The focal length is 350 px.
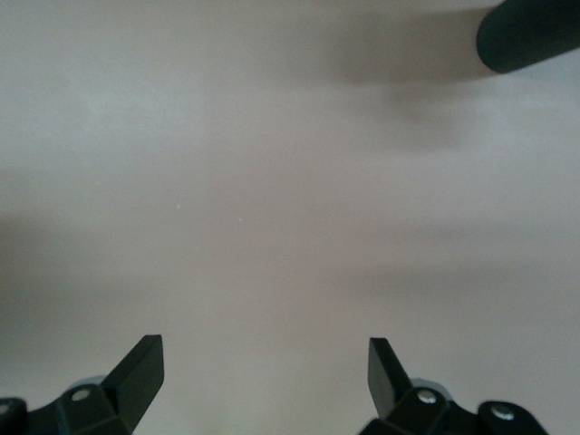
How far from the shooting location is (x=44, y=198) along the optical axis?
549 millimetres

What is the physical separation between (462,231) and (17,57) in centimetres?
72.9

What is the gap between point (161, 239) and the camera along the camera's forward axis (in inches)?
22.18

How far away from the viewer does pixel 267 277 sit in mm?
577

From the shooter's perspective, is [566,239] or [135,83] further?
[566,239]

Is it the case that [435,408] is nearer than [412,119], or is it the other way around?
[435,408]

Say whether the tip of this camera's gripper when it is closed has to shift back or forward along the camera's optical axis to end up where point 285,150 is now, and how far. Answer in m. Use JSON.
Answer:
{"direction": "forward", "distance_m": 0.376}

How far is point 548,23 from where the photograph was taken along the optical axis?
14.62 inches

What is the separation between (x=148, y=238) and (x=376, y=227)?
14.47 inches

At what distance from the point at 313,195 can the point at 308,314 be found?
0.202 metres

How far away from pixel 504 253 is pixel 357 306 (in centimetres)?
25.7

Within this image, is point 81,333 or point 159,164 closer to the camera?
point 159,164

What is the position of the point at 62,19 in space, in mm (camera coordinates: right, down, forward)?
(-331, -288, 502)

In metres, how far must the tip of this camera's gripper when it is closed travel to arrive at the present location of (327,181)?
0.408

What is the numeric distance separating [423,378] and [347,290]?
216 millimetres

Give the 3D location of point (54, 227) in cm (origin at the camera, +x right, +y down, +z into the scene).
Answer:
(-38.1, 1.4, 55.8)

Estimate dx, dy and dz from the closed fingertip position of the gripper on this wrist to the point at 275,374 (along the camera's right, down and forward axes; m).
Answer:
(-0.019, 0.212, 0.446)

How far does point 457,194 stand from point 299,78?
1.003 ft

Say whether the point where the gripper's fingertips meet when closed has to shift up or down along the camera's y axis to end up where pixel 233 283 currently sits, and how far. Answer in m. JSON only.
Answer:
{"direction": "down", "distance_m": 0.046}

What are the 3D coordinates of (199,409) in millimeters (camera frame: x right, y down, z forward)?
(-165, 340, 622)

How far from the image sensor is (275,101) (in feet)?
1.728

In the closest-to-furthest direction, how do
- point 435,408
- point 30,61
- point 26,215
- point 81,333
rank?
1. point 435,408
2. point 30,61
3. point 26,215
4. point 81,333

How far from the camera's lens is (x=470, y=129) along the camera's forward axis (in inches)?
21.16

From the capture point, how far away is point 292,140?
21.15 inches

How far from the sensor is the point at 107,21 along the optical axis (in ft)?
1.652

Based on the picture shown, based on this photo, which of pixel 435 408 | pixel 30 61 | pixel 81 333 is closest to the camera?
pixel 435 408

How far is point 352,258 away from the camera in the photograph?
572 millimetres
